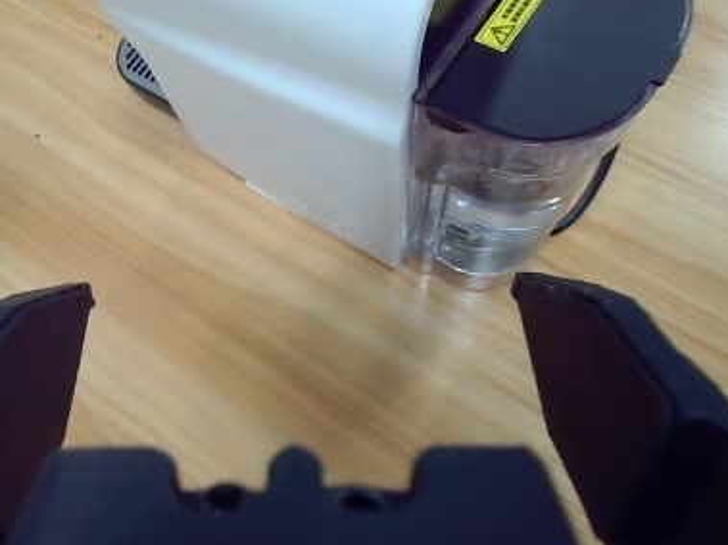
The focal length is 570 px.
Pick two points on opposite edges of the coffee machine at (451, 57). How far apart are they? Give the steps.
Real size ≈ 25.3 cm
Edges: (143, 57), (677, 57)
Apparent size = 677 - 143 = 534 px
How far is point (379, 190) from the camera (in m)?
0.28
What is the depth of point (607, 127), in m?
0.19
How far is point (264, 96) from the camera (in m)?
0.27
